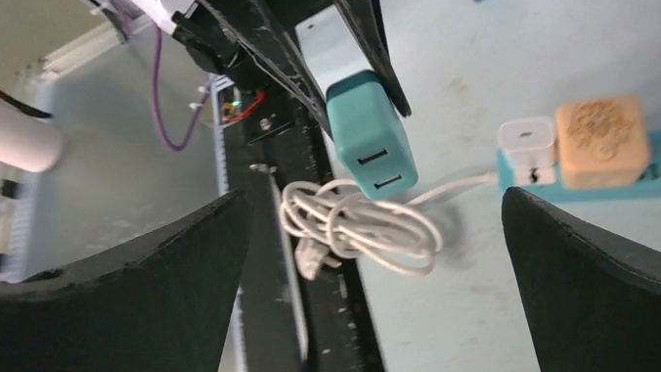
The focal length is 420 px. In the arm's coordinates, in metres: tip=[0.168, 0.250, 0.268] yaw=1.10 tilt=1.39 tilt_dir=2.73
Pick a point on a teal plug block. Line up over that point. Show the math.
Teal plug block: at (366, 124)
Where the gripper would land: (484, 300)
Offset right in the image ≈ -0.006 m
Offset up in the image ≈ 0.033 m
Image right, in the arm's axes = (cos(yaw), sin(yaw)) = (cos(1.10), sin(1.10)) = (0.454, 0.891)
Image up, in the arm's axes = (-sin(yaw), cos(yaw)) = (-0.891, 0.454)
Move = offset right * image right + offset up * image up = -0.006 * (0.454, 0.891) + 0.033 * (-0.891, 0.454) = (-0.032, 0.010) m
Target = tip + move = (0.168, 0.250) + (-0.032, 0.010) = (0.136, 0.260) m
Distance to move = sqrt((-0.032)^2 + 0.010^2) = 0.034 m
Already lined up (within 0.02 m)? 0.034 >= 0.02, so no
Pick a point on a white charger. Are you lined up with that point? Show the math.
White charger: at (527, 135)
Where the gripper would land: (484, 300)
Offset right in the image ≈ 0.060 m
Offset up in the image ≈ 0.112 m
Image right, in the arm's axes = (cos(yaw), sin(yaw)) = (cos(1.10), sin(1.10)) = (0.454, 0.891)
Image up, in the arm's axes = (-sin(yaw), cos(yaw)) = (-0.891, 0.454)
Move = offset right * image right + offset up * image up = 0.060 * (0.454, 0.891) + 0.112 * (-0.891, 0.454) = (-0.073, 0.104) m
Target = tip + move = (0.168, 0.250) + (-0.073, 0.104) = (0.095, 0.354) m
Distance to move = sqrt((-0.073)^2 + 0.104^2) = 0.127 m
Lined up (within 0.02 m)? 0.127 >= 0.02, so no
